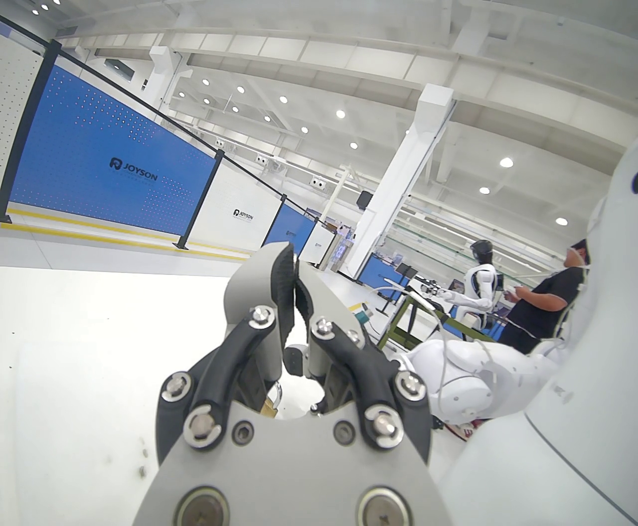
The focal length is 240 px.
Need the farther of the surface at (308, 84) and the surface at (162, 421) from the camera.
The surface at (308, 84)
From where this photo was taken, how far away is the surface at (150, 92), in m?
Roughly 6.50 m
I want to know how far the surface at (206, 199) is from the camera. (Unit: m)
Roughly 2.69 m
